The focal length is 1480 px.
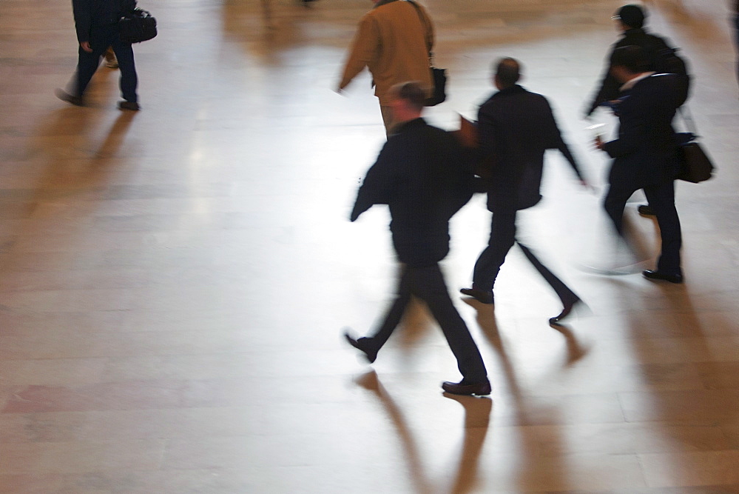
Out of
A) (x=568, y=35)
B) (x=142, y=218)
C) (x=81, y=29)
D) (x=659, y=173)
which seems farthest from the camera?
(x=568, y=35)

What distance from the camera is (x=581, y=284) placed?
8.09m

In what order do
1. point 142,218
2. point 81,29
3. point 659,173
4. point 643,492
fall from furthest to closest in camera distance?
point 81,29
point 142,218
point 659,173
point 643,492

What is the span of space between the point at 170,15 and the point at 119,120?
424cm

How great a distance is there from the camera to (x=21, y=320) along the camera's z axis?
782cm

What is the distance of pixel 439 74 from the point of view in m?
9.08

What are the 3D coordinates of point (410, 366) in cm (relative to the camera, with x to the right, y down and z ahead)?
(19, 57, 710)

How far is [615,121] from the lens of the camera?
36.2 feet

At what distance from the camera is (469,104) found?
11.8 m

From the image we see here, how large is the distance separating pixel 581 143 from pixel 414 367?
12.8ft

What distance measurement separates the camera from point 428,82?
356 inches

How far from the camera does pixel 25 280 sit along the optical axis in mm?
8398

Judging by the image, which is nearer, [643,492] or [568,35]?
[643,492]

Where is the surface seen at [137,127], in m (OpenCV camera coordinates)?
(-1.78, -0.92, 11.43)

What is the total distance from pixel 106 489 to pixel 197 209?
3750 millimetres

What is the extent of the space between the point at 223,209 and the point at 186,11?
22.3 feet

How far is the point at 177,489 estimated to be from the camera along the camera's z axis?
5.95 metres

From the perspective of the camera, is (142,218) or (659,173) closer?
(659,173)

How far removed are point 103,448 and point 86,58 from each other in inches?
235

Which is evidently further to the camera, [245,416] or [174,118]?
[174,118]

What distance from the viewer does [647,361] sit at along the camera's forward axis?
7028mm

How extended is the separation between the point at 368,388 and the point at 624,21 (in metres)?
2.89

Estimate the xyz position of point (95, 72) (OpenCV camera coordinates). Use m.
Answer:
(-2.44, -1.55, 13.24)
